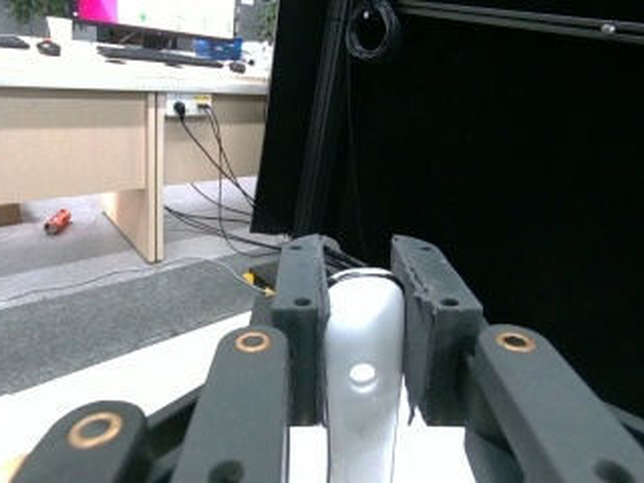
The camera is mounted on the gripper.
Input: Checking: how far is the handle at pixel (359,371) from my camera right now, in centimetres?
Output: 7.9 centimetres
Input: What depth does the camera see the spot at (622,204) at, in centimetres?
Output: 99.7 centimetres
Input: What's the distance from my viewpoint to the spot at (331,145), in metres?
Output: 1.517 metres
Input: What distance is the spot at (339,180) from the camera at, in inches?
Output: 62.9 inches
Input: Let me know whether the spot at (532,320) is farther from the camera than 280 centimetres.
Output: no
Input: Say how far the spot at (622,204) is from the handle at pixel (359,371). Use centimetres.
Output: 115.0 centimetres
